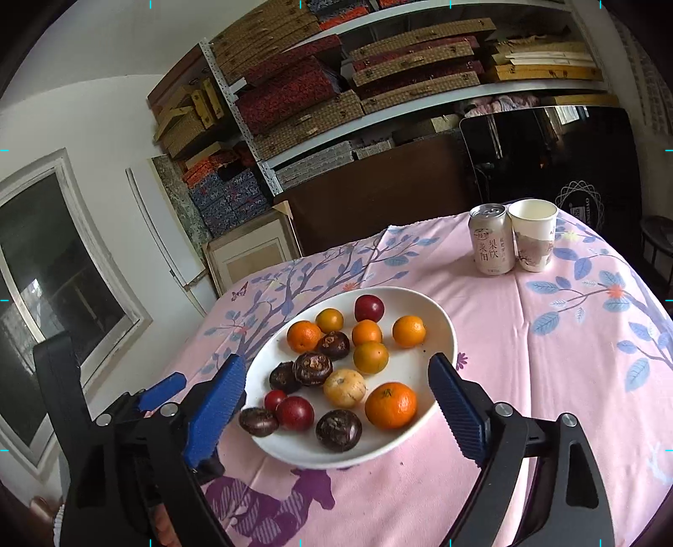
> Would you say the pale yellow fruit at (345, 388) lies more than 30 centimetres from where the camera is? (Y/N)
N.
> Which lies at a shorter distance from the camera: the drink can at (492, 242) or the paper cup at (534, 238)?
The paper cup.
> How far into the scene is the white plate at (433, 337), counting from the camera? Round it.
27 centimetres.
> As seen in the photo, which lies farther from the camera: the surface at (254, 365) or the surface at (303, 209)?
The surface at (303, 209).
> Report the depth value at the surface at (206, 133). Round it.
118 centimetres.
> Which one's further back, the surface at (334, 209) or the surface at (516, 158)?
The surface at (334, 209).
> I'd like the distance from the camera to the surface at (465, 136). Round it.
78 centimetres.
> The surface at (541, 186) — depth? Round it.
75 centimetres.
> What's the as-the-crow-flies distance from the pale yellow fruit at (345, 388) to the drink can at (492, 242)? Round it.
26 centimetres.
